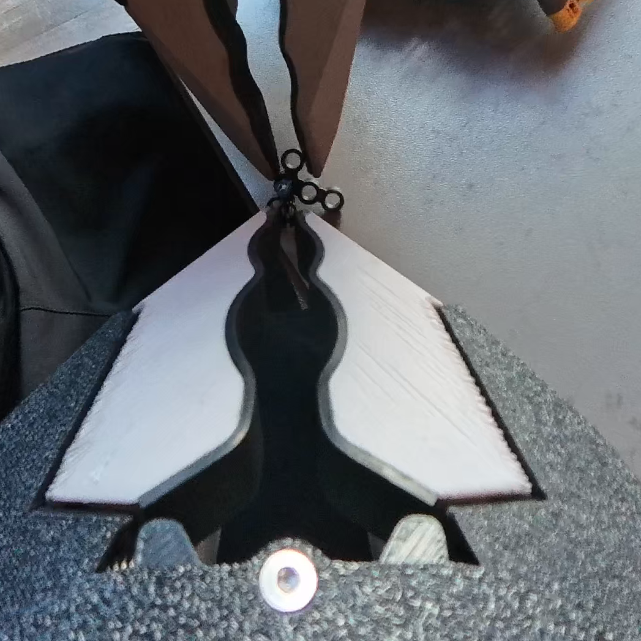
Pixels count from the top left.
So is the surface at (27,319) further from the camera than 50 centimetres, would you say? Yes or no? no
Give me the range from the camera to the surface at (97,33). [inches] 46.2 inches
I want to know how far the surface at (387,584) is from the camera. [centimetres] 5.5 centimetres
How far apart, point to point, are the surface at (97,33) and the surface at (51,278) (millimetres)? 1240 millimetres
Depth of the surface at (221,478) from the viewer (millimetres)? 71 millimetres
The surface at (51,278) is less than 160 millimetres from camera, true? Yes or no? no
